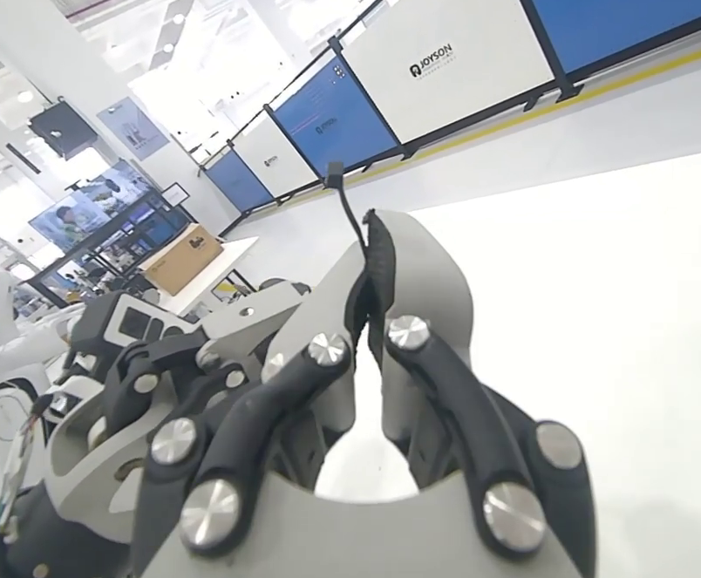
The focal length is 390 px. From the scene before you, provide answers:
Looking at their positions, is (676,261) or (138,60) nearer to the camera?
(676,261)

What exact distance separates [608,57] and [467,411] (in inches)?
92.76

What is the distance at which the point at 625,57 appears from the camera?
163.0cm

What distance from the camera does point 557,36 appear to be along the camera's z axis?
172.9cm

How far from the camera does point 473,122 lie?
2.452m

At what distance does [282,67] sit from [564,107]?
171.12 inches

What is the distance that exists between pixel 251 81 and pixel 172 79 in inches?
38.05

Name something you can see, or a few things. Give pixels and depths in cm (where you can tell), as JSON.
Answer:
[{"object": "table", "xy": [684, 295], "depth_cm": 25.5}, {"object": "zip tie", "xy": [349, 211]}]

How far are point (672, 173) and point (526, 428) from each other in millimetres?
403

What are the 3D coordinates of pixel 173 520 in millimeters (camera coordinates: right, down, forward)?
(-27, 35, 70)

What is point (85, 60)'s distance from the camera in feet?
12.270

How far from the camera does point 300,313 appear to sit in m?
0.105

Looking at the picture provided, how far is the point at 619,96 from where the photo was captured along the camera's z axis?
1586 millimetres

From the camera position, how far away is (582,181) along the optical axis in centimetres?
40.8

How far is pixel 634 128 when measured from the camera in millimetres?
1386

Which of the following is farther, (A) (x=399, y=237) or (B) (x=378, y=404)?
(B) (x=378, y=404)

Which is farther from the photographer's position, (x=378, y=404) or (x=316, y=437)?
(x=378, y=404)

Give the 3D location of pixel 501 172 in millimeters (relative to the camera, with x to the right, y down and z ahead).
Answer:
(786, -607, 1861)
